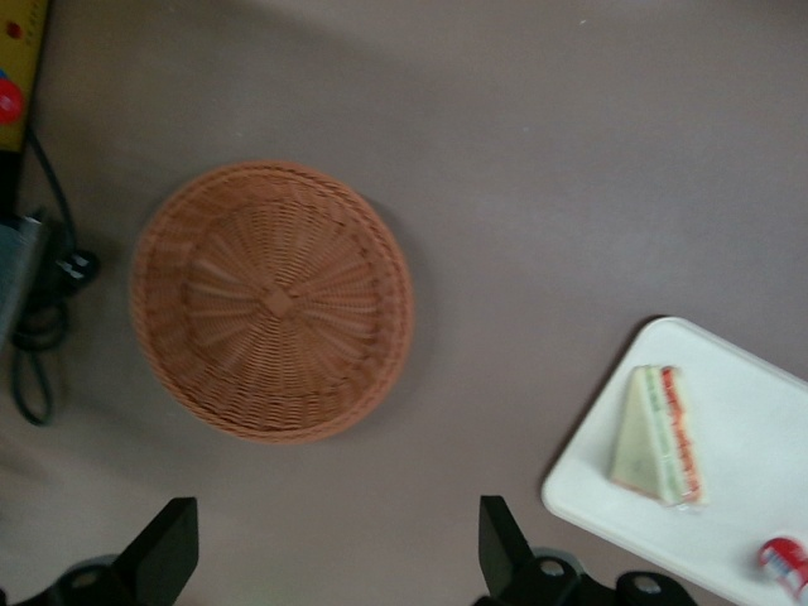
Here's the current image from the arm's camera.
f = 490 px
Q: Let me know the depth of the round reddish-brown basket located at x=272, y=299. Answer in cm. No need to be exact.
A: 53 cm
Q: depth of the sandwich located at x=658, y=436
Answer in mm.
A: 497 mm
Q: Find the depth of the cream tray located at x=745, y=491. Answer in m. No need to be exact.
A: 0.56 m
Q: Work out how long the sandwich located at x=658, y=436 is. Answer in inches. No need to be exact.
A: 6 in
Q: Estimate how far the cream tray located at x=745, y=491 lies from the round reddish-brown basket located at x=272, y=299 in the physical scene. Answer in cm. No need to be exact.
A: 58 cm
